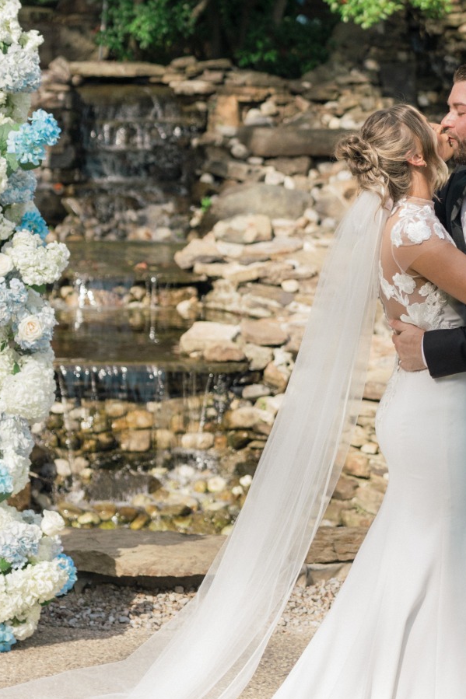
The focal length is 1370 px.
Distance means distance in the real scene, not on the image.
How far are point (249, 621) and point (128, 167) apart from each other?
1287cm

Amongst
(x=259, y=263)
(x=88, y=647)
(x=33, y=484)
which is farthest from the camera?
(x=259, y=263)

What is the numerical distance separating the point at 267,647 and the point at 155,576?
1.09m

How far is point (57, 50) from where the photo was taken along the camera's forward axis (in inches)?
738

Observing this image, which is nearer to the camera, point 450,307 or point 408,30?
point 450,307

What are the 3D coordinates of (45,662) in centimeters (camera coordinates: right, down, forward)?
(-75, 126, 557)

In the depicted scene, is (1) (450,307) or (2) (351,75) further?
(2) (351,75)

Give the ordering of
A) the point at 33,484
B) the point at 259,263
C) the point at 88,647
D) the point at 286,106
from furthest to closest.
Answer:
1. the point at 286,106
2. the point at 259,263
3. the point at 33,484
4. the point at 88,647

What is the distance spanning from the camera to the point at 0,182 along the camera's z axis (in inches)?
212

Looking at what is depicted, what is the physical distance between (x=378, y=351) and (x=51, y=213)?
5.49 metres

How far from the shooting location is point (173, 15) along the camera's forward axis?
1829 cm

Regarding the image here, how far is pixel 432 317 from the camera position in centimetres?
417

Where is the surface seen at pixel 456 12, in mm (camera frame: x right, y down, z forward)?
(3201, -4848, 19405)

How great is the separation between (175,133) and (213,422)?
7.19 meters

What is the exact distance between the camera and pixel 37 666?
217 inches

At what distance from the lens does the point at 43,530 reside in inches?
224

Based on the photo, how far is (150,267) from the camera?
545 inches

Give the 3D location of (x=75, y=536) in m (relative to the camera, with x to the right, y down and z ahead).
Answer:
(-0.83, 0.98, 7.28)

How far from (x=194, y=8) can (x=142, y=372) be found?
9.29 m

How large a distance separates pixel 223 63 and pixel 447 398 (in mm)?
14205

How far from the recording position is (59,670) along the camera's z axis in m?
5.46

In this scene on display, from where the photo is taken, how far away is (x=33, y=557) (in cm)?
564
